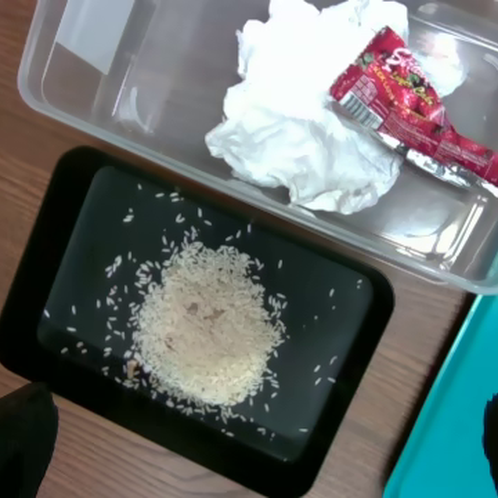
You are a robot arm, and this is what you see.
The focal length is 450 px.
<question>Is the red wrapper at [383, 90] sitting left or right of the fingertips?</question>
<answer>Right.</answer>
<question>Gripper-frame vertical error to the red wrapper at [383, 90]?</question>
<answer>Up 1.4 inches.</answer>
